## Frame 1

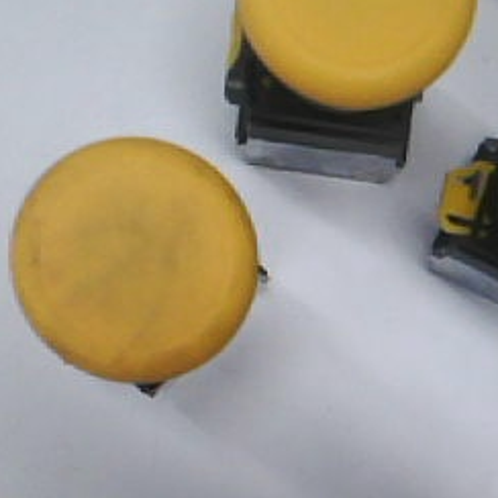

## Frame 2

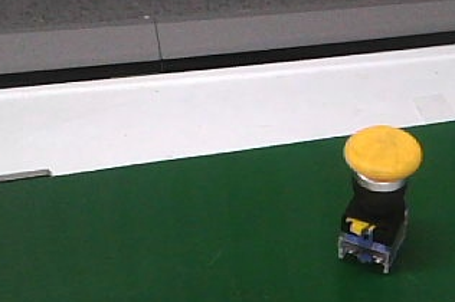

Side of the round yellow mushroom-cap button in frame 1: left.
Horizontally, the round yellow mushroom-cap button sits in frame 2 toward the right.
